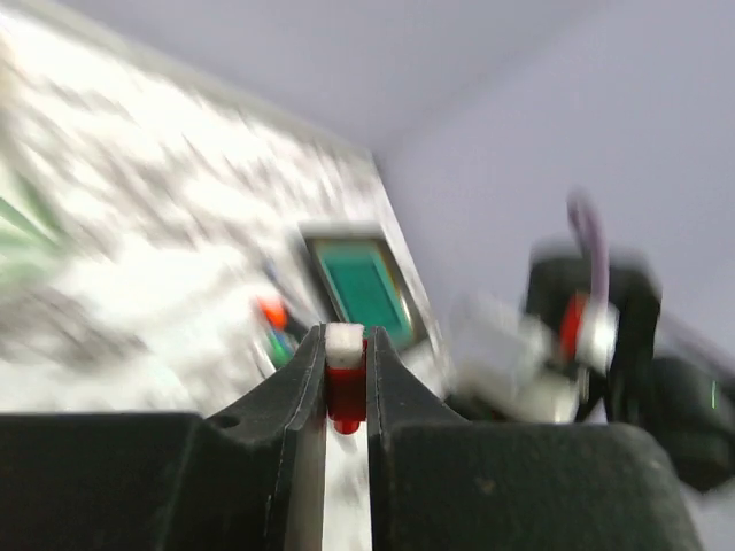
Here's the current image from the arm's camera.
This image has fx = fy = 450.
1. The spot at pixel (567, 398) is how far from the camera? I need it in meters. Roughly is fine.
That's 0.20 meters.
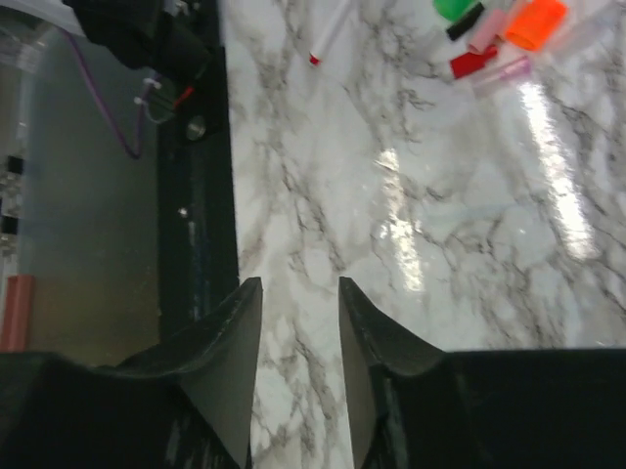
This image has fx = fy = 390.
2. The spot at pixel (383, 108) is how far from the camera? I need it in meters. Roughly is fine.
That's 0.33 meters.
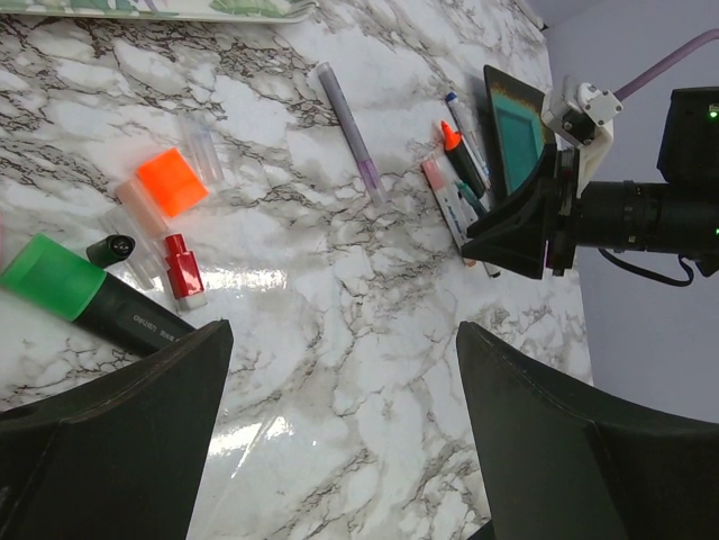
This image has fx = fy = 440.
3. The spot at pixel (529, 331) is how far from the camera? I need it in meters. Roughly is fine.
That's 0.58 meters.
